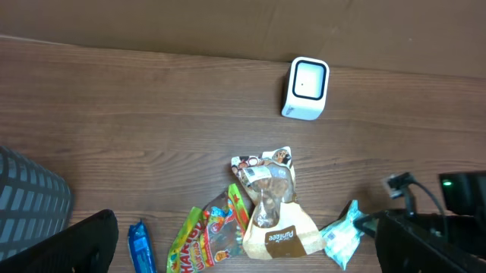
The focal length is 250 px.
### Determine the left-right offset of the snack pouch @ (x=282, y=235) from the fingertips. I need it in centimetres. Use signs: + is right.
+7.3

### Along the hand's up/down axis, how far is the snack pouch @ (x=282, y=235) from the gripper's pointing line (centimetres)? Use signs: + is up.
-30.7

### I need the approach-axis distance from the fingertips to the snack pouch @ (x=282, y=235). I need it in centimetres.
27.2

